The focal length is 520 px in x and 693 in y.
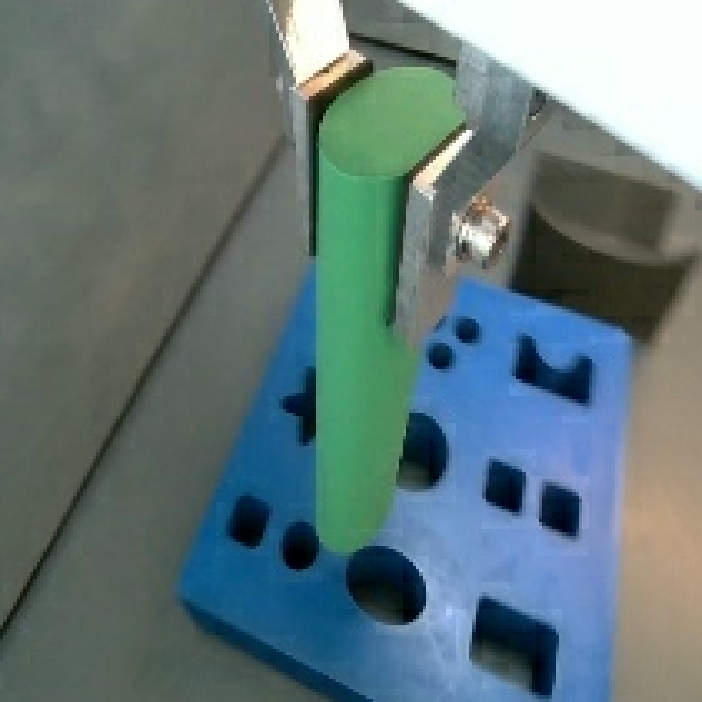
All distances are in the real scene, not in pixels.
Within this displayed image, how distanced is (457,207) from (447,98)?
0.04 meters

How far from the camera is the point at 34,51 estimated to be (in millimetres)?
370

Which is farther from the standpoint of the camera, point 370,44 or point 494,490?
point 370,44

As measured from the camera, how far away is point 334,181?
0.408 feet

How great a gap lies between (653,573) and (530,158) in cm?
31.9

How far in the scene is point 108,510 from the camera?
0.36 meters

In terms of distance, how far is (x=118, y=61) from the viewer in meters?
0.41

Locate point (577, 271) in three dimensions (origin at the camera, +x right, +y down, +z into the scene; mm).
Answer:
(175, -46, 407)

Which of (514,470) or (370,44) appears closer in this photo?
(514,470)

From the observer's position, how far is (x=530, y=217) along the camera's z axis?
0.40 m

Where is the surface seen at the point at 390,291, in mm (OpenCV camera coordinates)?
(11, -12, 145)

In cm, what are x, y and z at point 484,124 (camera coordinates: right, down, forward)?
(2.5, -3.2, 9.9)

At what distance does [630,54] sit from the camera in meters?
0.07

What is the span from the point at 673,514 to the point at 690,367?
103 millimetres

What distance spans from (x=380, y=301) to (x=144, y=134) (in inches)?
13.90

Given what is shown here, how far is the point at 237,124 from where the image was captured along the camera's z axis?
0.50 m

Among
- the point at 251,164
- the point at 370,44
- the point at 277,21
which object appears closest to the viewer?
the point at 277,21

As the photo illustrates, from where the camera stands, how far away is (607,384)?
345 mm

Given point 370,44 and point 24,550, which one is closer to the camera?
point 24,550

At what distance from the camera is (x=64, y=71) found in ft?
1.26

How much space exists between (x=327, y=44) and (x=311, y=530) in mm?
225

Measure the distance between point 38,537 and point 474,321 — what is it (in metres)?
0.32

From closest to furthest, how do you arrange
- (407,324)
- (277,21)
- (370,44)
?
(277,21) < (407,324) < (370,44)
